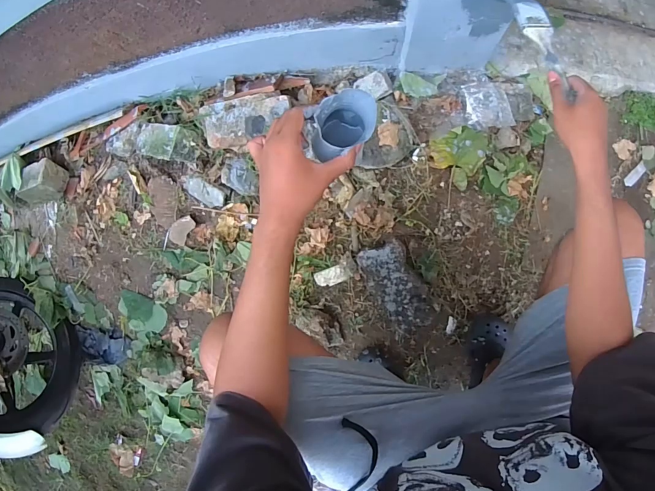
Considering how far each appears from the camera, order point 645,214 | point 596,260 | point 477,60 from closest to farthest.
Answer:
point 596,260 → point 477,60 → point 645,214

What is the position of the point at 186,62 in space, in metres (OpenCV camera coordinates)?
(-0.303, -0.372, 0.675)

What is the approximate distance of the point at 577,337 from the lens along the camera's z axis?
367 mm

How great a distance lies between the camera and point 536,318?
0.524 m

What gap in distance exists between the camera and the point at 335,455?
45.1 cm

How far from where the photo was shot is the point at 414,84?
0.725 meters

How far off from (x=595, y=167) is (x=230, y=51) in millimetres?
665

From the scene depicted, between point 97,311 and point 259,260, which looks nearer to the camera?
point 259,260

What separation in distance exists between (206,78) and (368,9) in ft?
1.244

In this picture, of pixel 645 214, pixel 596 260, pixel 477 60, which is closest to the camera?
pixel 596 260

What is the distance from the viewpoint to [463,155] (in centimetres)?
78.4

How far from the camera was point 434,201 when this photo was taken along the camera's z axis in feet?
2.705

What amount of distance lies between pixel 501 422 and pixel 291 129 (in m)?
0.477

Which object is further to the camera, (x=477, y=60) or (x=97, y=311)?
(x=97, y=311)

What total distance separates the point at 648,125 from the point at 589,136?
770mm

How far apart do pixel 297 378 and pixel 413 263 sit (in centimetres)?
46.3

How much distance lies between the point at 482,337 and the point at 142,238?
88.6cm

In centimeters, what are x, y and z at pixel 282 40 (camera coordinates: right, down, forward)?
(-9.8, -39.5, 65.2)

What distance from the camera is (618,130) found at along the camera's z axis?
2.534 feet

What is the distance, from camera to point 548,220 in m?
0.798

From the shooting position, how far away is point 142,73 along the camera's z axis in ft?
2.296

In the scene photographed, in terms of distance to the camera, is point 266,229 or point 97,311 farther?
point 97,311

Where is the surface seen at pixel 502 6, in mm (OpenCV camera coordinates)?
(270, -392, 471)
